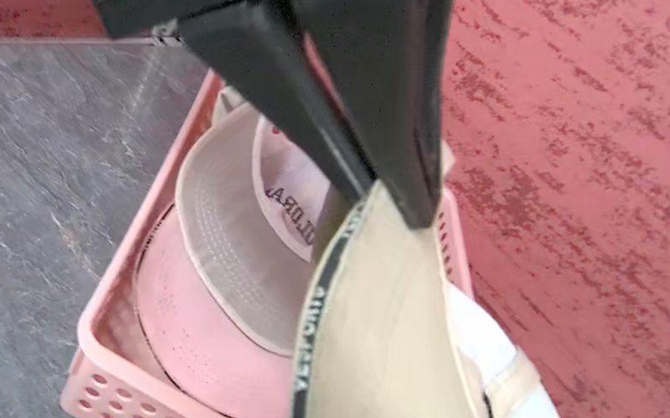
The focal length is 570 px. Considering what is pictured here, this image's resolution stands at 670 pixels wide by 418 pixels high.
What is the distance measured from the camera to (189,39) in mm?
117

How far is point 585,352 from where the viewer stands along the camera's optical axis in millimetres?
554

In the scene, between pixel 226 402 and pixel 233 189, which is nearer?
pixel 226 402

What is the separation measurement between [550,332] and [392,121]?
47.9 cm

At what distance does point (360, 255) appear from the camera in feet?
0.44

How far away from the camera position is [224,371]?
381 millimetres

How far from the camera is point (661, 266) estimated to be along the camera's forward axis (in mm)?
515

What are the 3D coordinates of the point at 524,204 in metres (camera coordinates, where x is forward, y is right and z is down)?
(0.560, 0.148, -0.005)

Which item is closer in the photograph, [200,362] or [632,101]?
[200,362]

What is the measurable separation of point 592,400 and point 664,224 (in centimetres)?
14.8

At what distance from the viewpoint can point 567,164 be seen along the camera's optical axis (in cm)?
53.6

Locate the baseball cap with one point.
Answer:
[364, 399]

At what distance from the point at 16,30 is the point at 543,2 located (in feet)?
1.71

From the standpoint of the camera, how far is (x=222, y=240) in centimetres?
41.1

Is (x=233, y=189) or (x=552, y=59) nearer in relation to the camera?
(x=233, y=189)

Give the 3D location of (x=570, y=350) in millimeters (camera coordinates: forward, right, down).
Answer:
(561, 181, 109)

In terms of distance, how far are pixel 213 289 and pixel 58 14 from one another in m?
0.42

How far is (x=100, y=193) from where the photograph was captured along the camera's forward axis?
0.44 m
